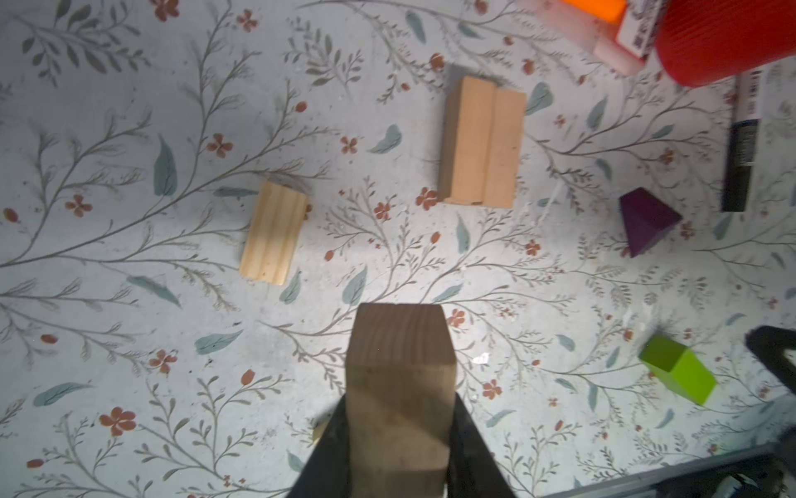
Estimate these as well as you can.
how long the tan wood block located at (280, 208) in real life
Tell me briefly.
5.9 centimeters, roughly.

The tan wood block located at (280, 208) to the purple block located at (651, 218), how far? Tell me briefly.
Looks like 30.2 centimeters.

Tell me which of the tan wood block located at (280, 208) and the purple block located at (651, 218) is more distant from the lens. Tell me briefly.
The purple block, it's more distant.

